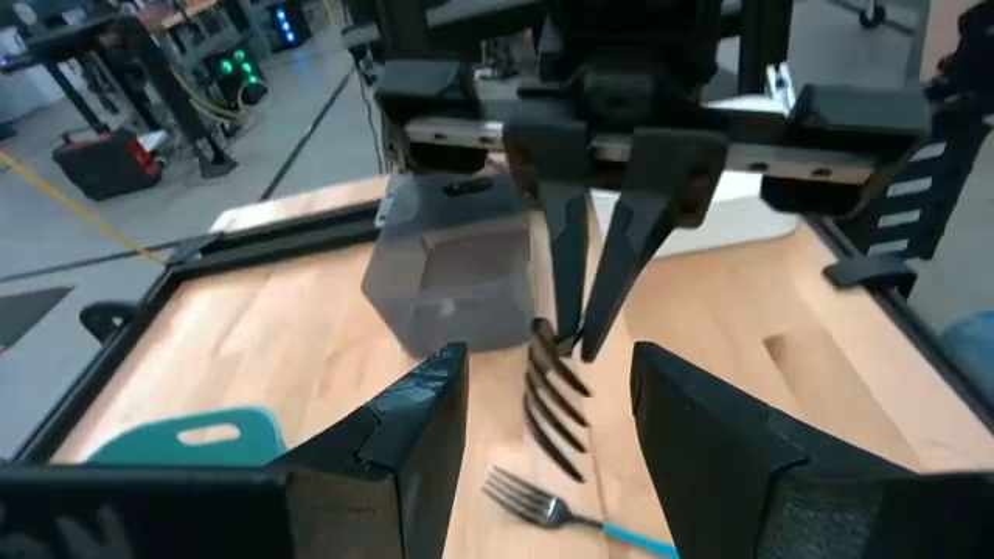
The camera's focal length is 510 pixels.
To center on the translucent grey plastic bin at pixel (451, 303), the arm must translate left.
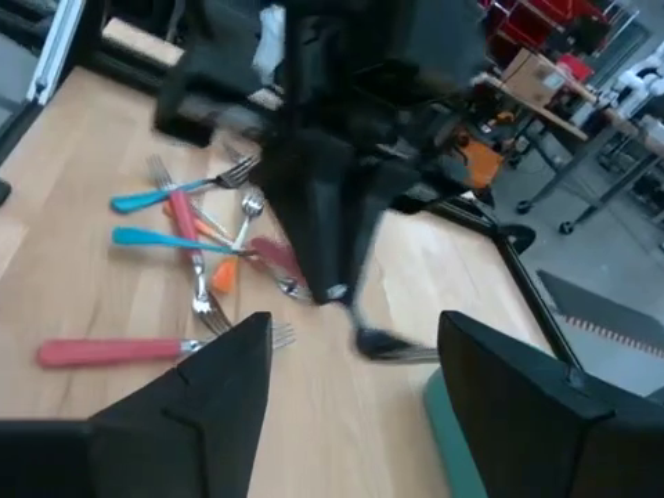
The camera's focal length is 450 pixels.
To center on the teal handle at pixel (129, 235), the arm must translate left.
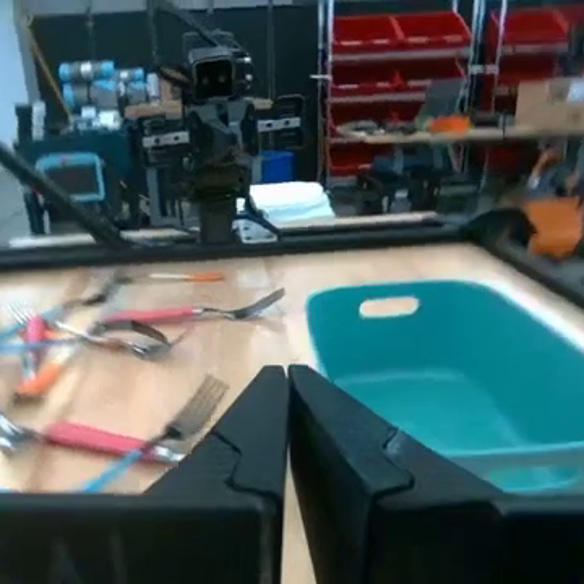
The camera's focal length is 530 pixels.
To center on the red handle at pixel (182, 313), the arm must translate left.
